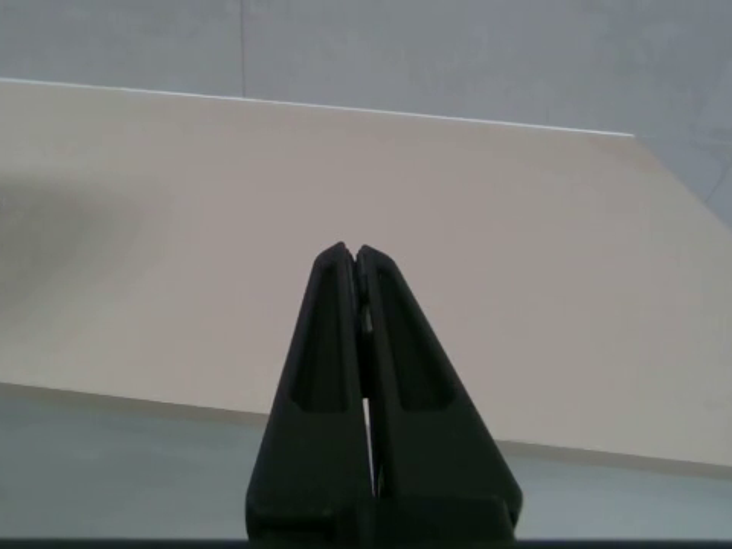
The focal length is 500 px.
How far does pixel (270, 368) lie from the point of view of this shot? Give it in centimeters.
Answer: 36.0 cm.
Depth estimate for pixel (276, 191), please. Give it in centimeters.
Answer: 53.7 cm.
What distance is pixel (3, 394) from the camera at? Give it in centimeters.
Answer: 32.2 cm.
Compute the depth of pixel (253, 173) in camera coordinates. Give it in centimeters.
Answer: 56.0 cm.
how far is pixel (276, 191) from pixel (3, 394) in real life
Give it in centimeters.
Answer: 31.8 cm.
